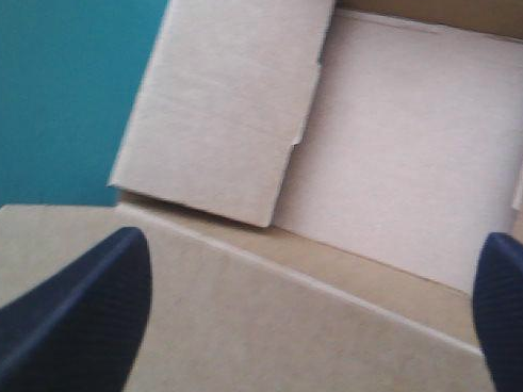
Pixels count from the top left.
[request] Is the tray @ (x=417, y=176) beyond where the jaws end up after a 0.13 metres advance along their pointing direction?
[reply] yes
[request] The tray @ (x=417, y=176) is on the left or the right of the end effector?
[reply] right
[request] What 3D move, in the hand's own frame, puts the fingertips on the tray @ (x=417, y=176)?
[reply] right by 0.075 metres / down by 0.089 metres / forward by 0.232 metres
